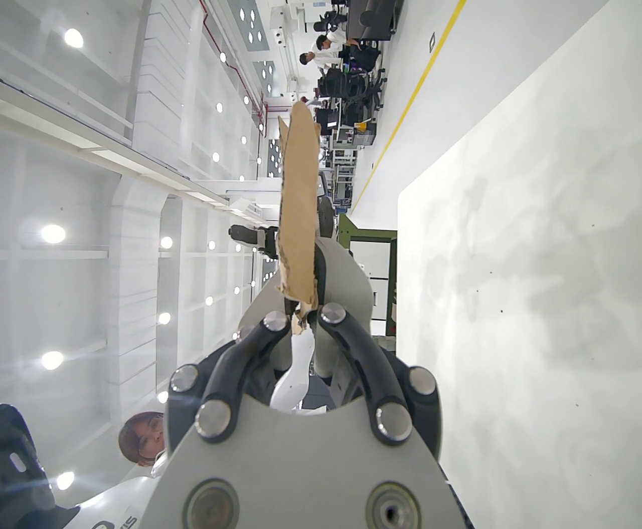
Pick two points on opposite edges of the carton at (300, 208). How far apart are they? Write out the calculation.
Physical span ≈ 1.6 cm
Opposite edges: (280, 208), (317, 208)
Span in pixels = 317 - 280 = 37 px
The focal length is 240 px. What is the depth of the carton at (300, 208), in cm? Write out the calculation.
Distance from the camera = focal length · physical span / span in pixels = 240 · 1.6 / 37 = 10.4 cm
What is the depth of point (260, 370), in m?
0.077
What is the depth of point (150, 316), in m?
4.285
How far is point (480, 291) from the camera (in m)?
0.329
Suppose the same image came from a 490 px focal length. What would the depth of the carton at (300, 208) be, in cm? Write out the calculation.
Distance from the camera = focal length · physical span / span in pixels = 490 · 1.6 / 37 = 21.2 cm
